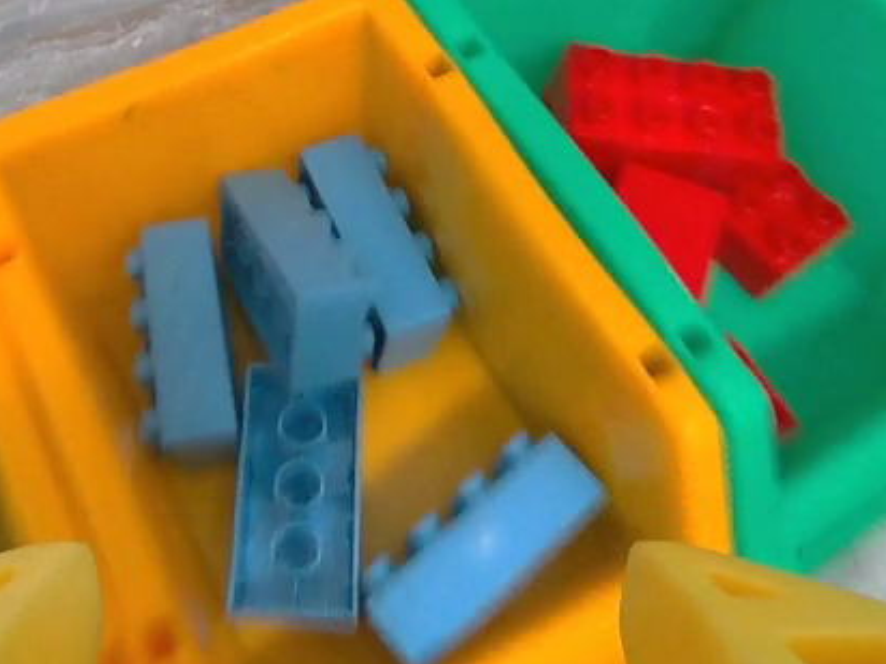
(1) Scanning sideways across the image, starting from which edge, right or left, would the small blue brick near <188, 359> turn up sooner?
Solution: Left.
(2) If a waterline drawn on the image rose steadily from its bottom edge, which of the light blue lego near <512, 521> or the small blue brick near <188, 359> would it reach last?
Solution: The small blue brick.
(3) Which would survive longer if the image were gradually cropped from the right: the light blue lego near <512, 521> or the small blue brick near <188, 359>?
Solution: The small blue brick.
